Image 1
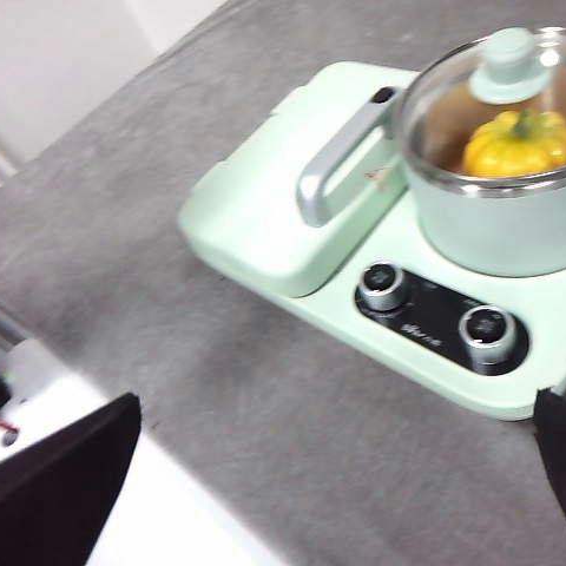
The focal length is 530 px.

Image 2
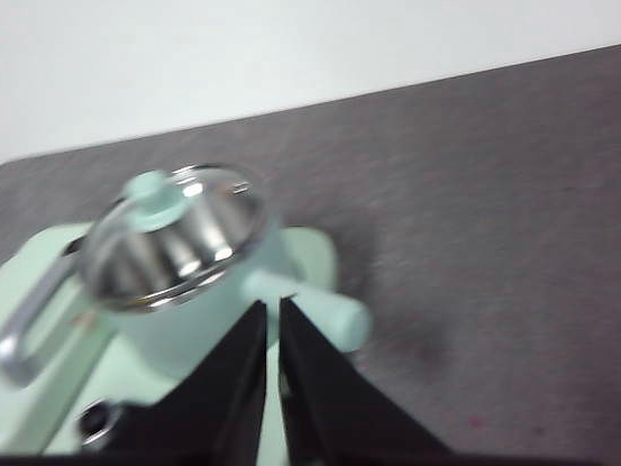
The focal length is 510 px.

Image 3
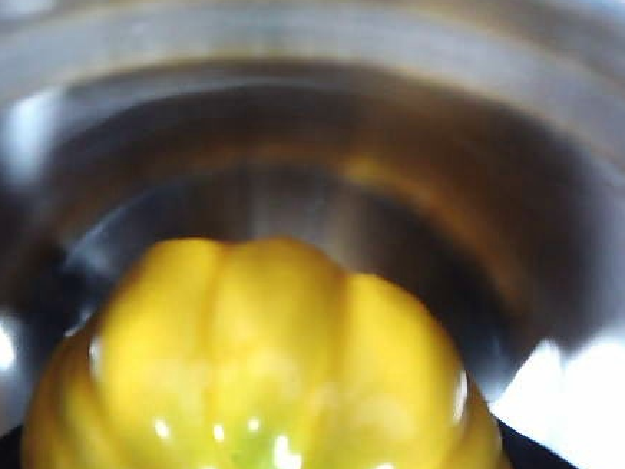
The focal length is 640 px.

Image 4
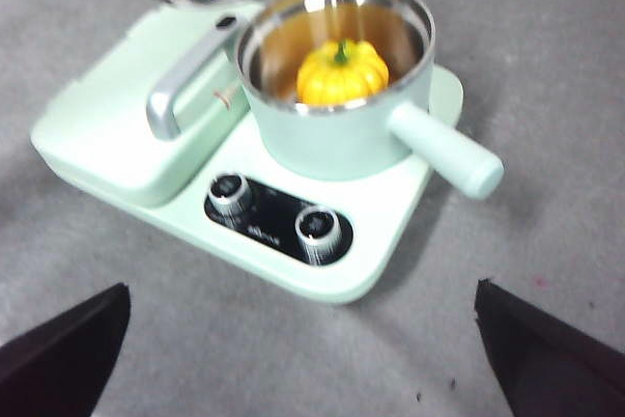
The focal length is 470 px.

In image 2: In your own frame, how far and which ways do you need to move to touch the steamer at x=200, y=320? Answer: 0.048 m left, 0.129 m down and 0.181 m forward, gripper frame.
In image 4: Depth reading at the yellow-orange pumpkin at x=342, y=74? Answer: Maybe 0.389 m.
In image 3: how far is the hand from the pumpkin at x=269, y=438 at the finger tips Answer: 0.051 m.
